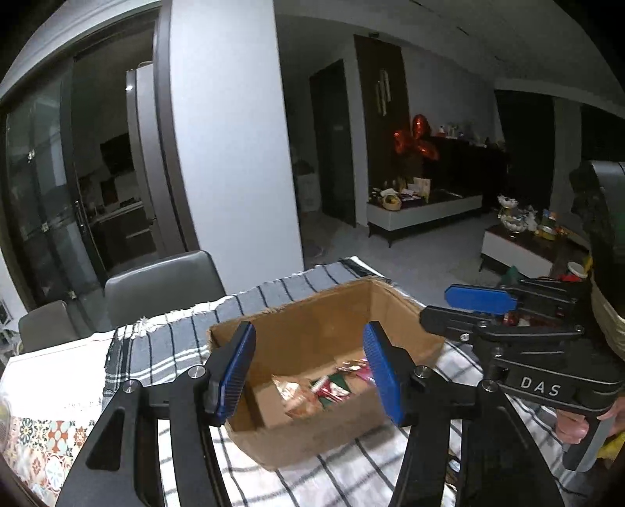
The distance from the camera to the surface at [249, 236] is 1.3 meters.
Out of the surface at [379, 144] and the surface at [190, 98], the one further from the camera is the surface at [379, 144].
Looking through the camera, the surface at [493, 124] is about 2.7 meters away.
Depth comparison of the surface at [397, 328] and the surface at [277, 298]: the farther is the surface at [277, 298].
The camera sees the surface at [343, 98] at a depth of 2.2 meters.
